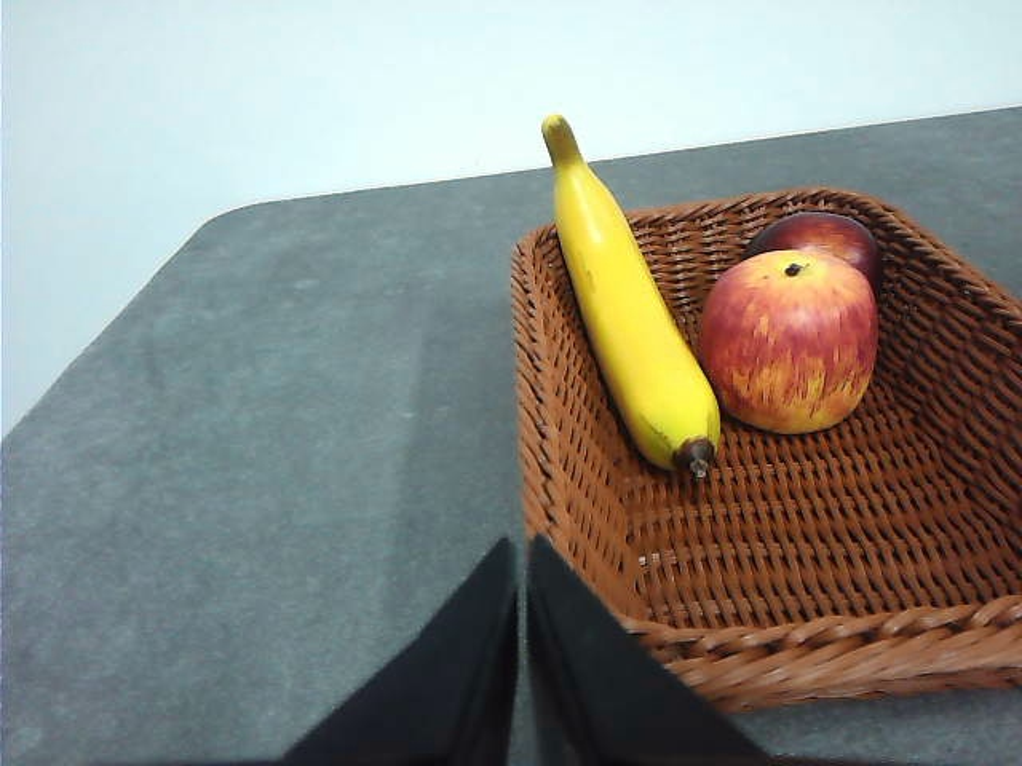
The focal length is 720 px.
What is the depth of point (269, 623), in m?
0.27
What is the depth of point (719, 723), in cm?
7.1
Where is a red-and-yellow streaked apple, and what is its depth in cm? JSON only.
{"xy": [786, 339], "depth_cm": 27.7}
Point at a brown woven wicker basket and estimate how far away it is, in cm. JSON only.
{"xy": [767, 655], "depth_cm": 17.0}
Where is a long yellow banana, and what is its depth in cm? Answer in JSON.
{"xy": [631, 319], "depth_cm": 31.9}
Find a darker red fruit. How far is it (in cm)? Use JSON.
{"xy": [818, 238], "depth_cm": 32.7}
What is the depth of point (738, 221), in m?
0.40
